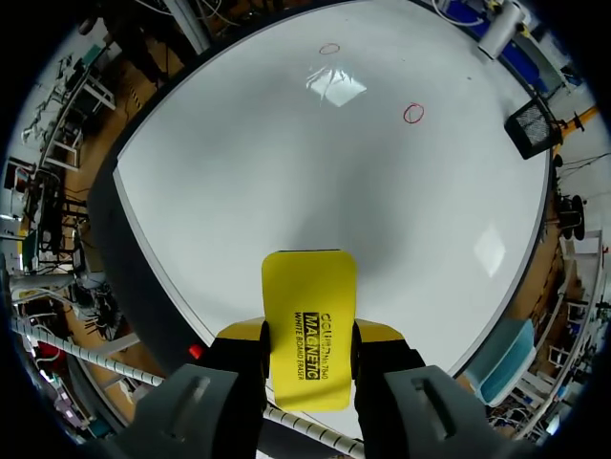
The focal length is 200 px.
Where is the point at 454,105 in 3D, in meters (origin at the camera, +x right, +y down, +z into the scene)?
(0.204, -0.181, 0.184)

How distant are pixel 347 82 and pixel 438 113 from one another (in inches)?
4.88

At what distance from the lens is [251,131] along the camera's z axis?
194 mm

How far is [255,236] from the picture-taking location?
18.5 centimetres

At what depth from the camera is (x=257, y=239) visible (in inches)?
7.26

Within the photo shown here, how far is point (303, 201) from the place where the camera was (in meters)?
0.18

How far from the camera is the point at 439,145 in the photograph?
18.2 cm

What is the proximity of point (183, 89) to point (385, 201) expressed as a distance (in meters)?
0.34

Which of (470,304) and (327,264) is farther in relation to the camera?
(470,304)

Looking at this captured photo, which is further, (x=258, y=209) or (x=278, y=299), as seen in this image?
(x=258, y=209)

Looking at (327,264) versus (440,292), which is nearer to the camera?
(327,264)

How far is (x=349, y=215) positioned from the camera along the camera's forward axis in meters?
0.18

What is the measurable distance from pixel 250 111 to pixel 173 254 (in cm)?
18.7

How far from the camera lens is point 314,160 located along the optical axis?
0.615ft

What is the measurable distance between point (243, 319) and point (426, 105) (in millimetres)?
327

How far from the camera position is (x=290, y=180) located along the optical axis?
187 mm

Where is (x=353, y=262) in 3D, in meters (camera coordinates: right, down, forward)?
(0.021, 0.013, 0.094)

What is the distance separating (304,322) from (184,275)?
0.16 metres

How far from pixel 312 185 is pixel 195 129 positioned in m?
0.17

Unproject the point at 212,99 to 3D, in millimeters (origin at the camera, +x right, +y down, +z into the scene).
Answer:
(-132, -180, 203)

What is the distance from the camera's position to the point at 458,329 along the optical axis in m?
0.17
